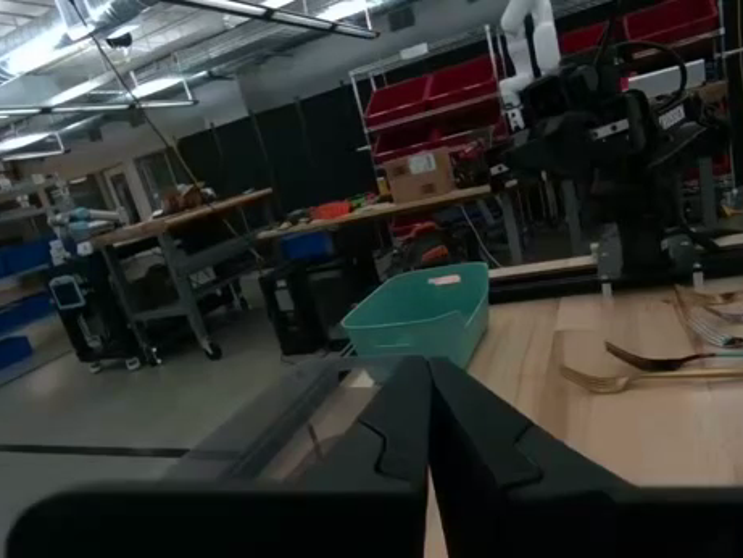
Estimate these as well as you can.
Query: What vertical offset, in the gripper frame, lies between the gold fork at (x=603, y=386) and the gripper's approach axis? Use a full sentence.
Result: In the eye-in-hand camera, the up/down gap between the gripper's aim and the gold fork at (x=603, y=386) is 188 millimeters down.
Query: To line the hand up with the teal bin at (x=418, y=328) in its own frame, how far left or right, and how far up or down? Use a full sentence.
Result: To line the gripper up with the teal bin at (x=418, y=328) in its own frame, it should move 19 millimeters to the right and 152 millimeters down.
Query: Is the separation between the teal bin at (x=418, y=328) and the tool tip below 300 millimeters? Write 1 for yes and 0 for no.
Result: 0
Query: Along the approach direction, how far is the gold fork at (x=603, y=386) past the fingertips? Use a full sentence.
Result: Moving straight along its axis, the tool tip reaches the level of the gold fork at (x=603, y=386) after 328 millimeters.
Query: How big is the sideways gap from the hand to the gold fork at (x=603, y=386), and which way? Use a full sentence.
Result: Centering the tool tip on the gold fork at (x=603, y=386) calls for a sideways translation of 189 millimeters to the right.
